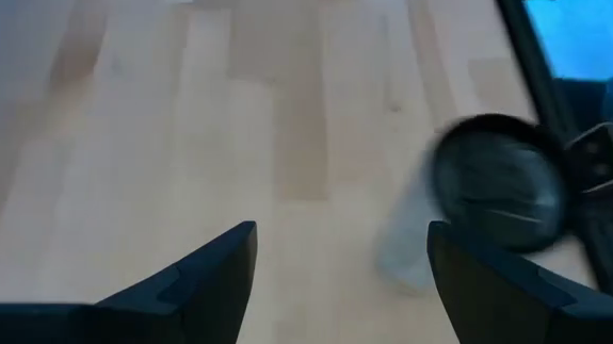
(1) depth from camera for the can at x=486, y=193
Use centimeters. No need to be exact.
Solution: 12 cm
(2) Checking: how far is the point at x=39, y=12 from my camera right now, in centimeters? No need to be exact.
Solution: 39 cm
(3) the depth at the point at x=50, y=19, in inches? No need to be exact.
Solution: 15 in
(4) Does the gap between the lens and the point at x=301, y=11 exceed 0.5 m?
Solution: No
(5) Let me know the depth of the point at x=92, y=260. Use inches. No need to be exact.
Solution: 11 in
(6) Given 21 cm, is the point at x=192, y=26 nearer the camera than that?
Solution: No
